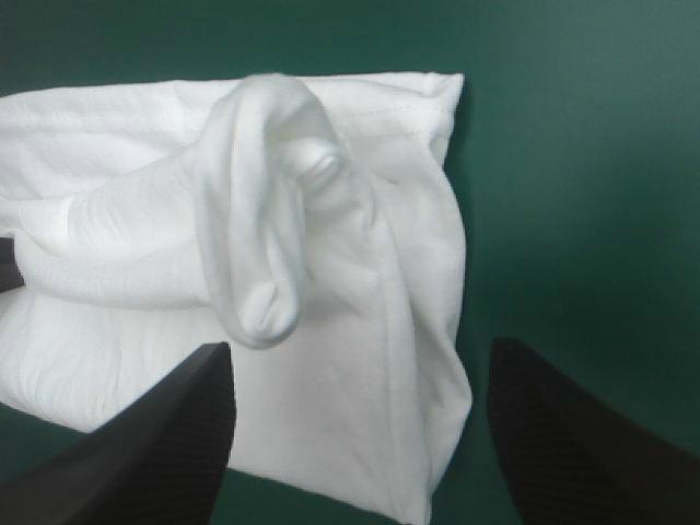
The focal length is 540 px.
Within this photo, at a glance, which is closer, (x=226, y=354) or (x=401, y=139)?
(x=226, y=354)

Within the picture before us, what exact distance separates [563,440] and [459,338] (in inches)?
3.48

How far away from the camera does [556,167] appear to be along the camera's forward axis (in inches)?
6.04

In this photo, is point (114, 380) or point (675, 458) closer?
point (675, 458)

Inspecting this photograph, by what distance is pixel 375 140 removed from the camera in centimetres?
17.2

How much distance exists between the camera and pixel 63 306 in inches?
9.88

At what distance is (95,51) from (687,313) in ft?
0.799

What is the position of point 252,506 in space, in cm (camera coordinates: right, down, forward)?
(-3.9, 10.8, 21.9)

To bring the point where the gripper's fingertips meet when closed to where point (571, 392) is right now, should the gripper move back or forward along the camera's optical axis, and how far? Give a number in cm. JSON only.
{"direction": "back", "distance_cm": 3.0}

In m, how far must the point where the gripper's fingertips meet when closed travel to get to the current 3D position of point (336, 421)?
0.071

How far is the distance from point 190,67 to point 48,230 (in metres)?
0.101

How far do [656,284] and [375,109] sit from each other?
9.4 centimetres

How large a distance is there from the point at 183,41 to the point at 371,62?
84mm

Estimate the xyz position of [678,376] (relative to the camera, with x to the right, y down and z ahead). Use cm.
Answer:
(8.6, 3.7, 14.3)

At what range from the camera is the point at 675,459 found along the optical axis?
7.2 cm

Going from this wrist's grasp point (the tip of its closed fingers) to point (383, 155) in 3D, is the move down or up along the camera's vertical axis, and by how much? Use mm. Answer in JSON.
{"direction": "up", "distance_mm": 58}

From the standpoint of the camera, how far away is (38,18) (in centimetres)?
25.5

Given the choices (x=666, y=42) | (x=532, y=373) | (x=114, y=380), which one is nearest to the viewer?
(x=532, y=373)

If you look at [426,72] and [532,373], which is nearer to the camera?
[532,373]

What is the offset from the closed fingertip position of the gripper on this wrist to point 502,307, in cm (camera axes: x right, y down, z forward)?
(4.5, -1.1, 4.1)

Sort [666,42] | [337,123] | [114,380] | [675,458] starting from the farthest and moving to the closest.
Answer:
1. [114,380]
2. [337,123]
3. [666,42]
4. [675,458]

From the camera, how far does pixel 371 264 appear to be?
0.171 meters

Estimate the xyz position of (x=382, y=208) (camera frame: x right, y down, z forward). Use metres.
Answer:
(0.011, -0.009, 0.173)

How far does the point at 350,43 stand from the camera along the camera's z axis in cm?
18.1

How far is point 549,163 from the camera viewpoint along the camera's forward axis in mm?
154

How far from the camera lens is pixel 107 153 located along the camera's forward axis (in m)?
0.235

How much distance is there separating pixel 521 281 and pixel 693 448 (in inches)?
2.38
